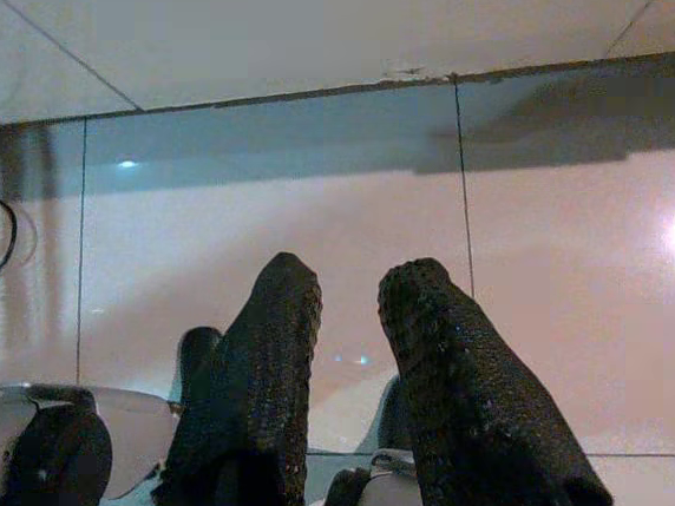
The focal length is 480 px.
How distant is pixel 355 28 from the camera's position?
458 millimetres

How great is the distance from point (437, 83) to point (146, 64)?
0.37m

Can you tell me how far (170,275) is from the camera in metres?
0.68

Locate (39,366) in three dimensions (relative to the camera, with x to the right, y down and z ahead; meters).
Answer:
(-0.454, 0.173, 0.698)

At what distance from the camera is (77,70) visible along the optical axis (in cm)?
51.0

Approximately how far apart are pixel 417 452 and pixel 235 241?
0.60m

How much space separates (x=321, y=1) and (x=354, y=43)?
0.08 m

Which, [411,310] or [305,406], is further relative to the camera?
[411,310]

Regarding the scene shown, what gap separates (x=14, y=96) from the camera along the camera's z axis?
1.861 ft

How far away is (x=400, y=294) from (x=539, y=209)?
1.944 ft

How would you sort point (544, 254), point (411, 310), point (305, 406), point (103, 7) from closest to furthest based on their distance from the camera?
1. point (305, 406)
2. point (411, 310)
3. point (103, 7)
4. point (544, 254)

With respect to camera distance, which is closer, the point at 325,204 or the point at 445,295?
the point at 445,295

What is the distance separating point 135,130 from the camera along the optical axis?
0.69 metres

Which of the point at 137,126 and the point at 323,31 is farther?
the point at 137,126

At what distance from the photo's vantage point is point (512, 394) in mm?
64

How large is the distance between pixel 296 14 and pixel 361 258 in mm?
321

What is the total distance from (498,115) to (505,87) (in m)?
0.04

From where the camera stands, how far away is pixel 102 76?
527 mm

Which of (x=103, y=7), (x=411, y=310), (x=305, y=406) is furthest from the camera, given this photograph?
(x=103, y=7)

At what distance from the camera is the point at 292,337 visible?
0.231 feet

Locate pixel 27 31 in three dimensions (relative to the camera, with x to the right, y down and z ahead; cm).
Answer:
(-30.1, -21.6, 43.6)

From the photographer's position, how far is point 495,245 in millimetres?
628

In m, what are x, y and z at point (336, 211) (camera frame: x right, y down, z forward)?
(-0.002, -0.058, 0.650)
